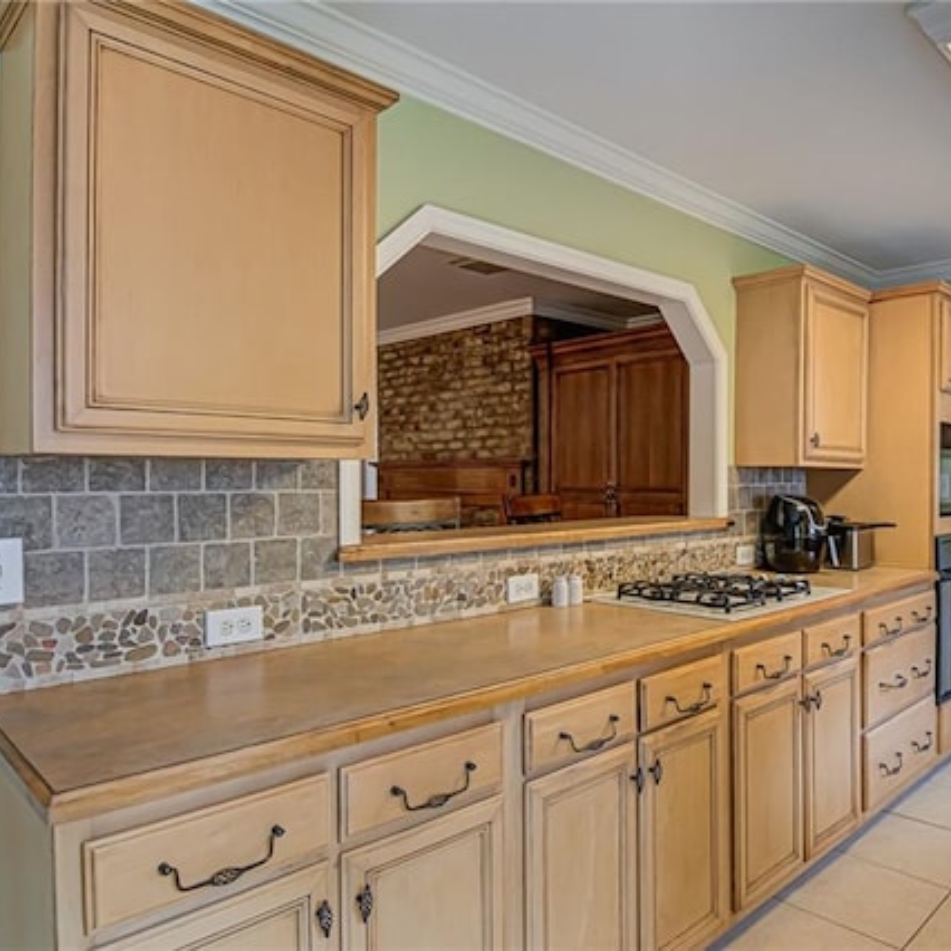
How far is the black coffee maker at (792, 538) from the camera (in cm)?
344.1
